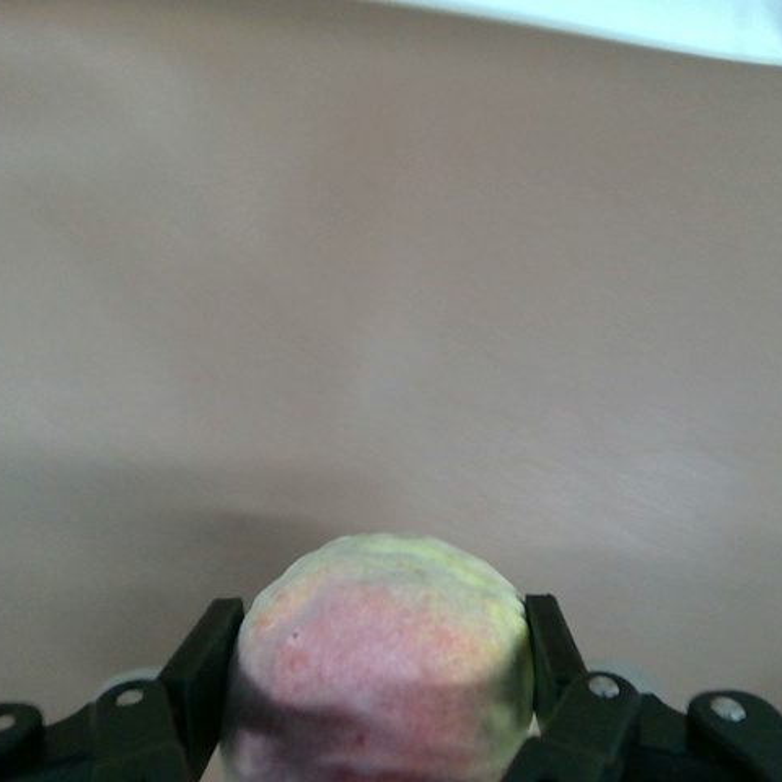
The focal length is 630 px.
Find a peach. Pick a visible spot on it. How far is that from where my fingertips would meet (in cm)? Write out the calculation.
Where the fingertips would meet: at (384, 623), depth ~ 16.4 cm
Peach: at (380, 667), depth ~ 12.1 cm
Forward = object depth - fingertip depth = 12.1 - 16.4 = -4.3 cm
Right of the fingertips ~ 0.2 cm
Down from the fingertips ~ -0.7 cm
Distance = sqrt(forward**2 + right**2 + down**2) = sqrt((-4.3)**2 + 0.2**2 + (-0.7)**2) = 4.4 cm
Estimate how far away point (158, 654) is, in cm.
26.8
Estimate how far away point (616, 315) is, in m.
0.31
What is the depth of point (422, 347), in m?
0.30
